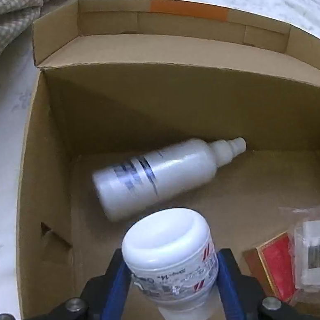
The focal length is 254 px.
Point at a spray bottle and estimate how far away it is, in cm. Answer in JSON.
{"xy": [158, 174], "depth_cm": 18.2}
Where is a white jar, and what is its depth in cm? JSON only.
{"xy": [168, 253], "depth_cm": 9.2}
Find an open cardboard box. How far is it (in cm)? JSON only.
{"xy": [36, 166], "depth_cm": 11.5}
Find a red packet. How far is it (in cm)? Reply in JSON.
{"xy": [275, 266], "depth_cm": 18.3}
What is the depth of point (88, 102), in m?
0.15
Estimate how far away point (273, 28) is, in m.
0.28
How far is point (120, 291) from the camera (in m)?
0.09
